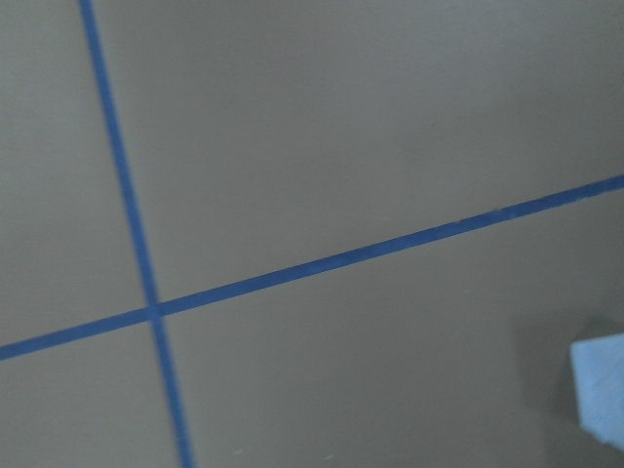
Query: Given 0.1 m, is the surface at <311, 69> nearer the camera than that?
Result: no
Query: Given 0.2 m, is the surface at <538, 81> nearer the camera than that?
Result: no
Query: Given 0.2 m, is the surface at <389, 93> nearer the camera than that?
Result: no
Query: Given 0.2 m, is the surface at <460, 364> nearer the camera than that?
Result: no
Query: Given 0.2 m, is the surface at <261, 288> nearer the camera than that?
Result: no
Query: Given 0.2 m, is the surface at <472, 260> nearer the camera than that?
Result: no
